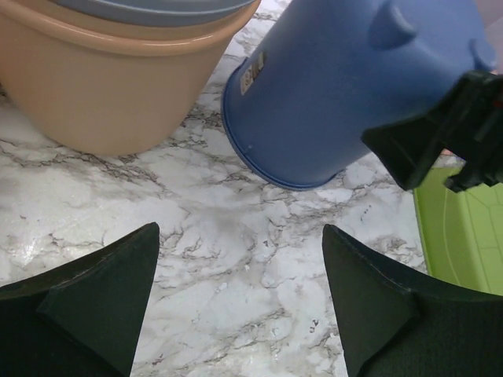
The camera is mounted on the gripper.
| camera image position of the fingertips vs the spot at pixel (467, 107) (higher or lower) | lower |
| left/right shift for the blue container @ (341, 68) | right 9 centimetres |
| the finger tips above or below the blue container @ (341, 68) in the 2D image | below |
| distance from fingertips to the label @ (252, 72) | 30 centimetres |
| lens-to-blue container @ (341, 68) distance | 29 centimetres |
